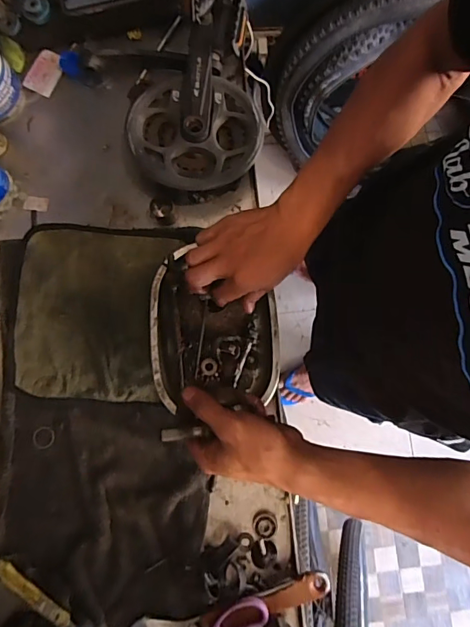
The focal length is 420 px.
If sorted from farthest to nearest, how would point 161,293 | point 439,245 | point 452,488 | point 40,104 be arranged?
point 40,104
point 161,293
point 452,488
point 439,245

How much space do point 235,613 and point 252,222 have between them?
0.441 metres

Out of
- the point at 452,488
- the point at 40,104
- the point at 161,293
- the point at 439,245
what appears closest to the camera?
the point at 439,245

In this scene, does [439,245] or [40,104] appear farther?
[40,104]

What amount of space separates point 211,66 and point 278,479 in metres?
0.515

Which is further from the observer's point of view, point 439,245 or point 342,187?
point 342,187

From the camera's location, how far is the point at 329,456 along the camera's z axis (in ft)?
1.355

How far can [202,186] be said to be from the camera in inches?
20.41

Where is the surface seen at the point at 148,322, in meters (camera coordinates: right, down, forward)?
(-0.108, 0.005, 0.543)

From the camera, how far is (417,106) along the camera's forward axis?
38.3 centimetres

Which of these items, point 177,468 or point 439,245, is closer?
point 439,245

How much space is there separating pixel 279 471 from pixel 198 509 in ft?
0.666

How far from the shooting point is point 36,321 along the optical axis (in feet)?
1.830

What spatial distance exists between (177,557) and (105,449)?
0.153m

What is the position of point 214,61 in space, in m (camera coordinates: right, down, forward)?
(-0.029, -0.355, 0.544)

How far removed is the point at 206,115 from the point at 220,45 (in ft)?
0.360

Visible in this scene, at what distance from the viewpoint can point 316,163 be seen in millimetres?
419

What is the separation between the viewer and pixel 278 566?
549 millimetres

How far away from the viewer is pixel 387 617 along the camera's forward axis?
138.4cm

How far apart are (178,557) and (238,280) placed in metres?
0.343

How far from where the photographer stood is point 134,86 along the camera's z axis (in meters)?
0.571

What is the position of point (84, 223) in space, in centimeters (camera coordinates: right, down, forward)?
(-20.8, -13.1, 57.9)

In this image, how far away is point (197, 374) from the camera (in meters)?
0.542
